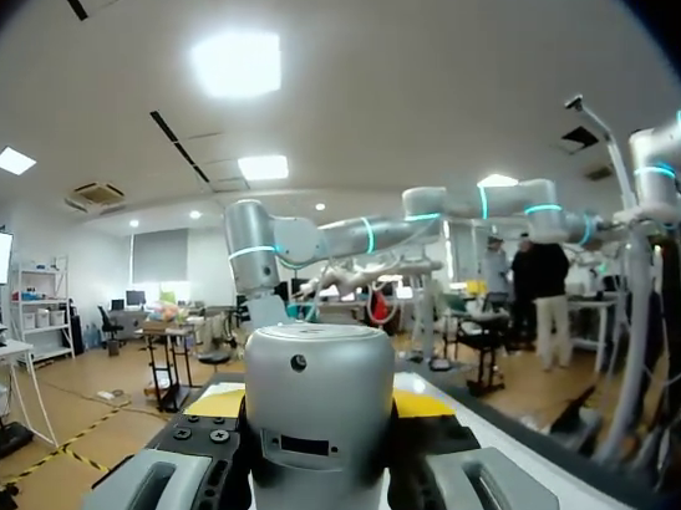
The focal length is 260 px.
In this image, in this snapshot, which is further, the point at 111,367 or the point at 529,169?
the point at 529,169

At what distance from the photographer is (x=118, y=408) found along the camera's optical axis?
55.73 inches

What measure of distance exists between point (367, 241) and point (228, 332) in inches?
134.87

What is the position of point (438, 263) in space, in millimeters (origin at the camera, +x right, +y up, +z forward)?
(839, -57, 2145)

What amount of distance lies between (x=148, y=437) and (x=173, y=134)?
2728 mm

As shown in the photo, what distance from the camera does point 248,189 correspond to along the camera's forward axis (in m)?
3.865

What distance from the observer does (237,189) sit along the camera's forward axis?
383.6 cm

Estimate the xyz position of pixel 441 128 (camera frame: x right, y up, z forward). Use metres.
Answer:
(1.112, 1.400, 2.514)

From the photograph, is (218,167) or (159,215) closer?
(218,167)

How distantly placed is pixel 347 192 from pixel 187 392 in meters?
3.639

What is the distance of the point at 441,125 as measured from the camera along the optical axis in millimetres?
2435

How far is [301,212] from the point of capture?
495.8 cm

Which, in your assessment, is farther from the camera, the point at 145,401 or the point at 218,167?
the point at 218,167

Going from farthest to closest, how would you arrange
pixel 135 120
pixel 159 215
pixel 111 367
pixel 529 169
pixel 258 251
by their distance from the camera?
pixel 159 215 → pixel 529 169 → pixel 111 367 → pixel 135 120 → pixel 258 251

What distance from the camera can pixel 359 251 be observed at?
0.695 metres

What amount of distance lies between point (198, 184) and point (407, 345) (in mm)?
4064

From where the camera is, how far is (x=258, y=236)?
0.512 meters

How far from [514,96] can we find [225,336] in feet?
15.016

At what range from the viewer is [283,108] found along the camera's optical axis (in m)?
2.121

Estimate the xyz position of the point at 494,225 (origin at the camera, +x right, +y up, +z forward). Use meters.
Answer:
(3.061, 0.639, 4.585)

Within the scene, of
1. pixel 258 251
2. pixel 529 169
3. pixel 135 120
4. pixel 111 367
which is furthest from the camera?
pixel 529 169

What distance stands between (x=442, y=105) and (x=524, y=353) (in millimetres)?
3215

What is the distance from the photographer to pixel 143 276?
14.620ft
